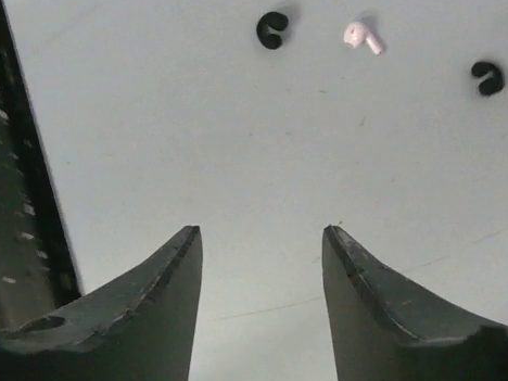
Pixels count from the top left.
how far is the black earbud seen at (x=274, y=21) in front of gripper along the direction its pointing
230 millimeters.
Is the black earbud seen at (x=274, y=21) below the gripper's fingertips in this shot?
No.
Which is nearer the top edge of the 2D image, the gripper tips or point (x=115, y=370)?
The gripper tips.
